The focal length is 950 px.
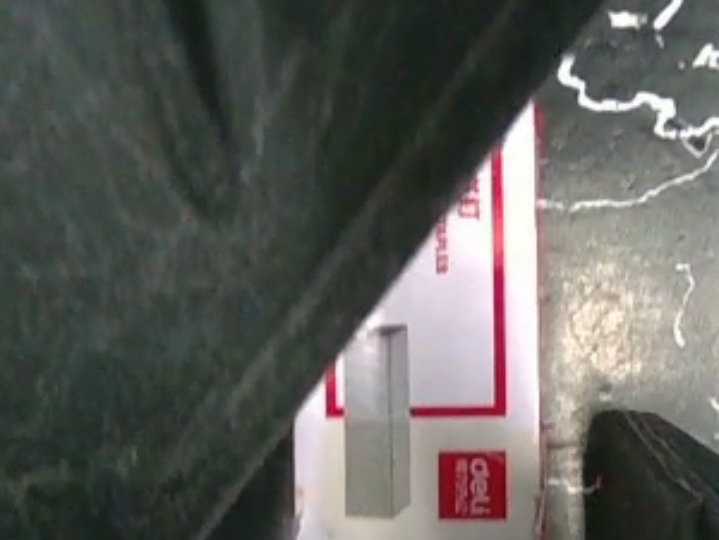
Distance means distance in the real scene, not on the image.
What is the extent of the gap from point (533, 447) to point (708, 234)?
48mm

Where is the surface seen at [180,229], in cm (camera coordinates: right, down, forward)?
(-1.0, -0.2, 5.4)

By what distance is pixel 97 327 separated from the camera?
0.193ft

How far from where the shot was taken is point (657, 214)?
15.2 cm

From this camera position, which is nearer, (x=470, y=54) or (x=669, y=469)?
(x=470, y=54)

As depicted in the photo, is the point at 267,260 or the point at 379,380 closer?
the point at 267,260

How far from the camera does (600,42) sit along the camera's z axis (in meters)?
0.156

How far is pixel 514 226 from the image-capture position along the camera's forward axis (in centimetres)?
13.7

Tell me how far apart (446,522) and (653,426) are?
1.30 inches

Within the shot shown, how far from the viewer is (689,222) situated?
0.495ft

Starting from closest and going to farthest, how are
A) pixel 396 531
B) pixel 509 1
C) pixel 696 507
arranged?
pixel 509 1 < pixel 696 507 < pixel 396 531

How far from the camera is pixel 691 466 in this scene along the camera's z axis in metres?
0.111

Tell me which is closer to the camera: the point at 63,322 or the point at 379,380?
the point at 63,322

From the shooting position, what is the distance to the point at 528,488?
0.439ft

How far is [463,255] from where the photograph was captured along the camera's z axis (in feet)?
0.452

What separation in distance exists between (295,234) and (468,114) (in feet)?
0.040

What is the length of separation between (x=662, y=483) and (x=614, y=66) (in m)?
0.075

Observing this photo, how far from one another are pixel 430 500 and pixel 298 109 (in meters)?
0.097

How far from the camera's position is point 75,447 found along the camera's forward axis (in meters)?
0.063

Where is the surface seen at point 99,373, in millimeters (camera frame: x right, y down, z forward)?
(-16, 7, 60)

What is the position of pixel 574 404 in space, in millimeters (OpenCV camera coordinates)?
(35, 22, 151)

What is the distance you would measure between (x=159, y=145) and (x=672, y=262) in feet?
0.381

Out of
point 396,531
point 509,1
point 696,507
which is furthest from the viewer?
point 396,531
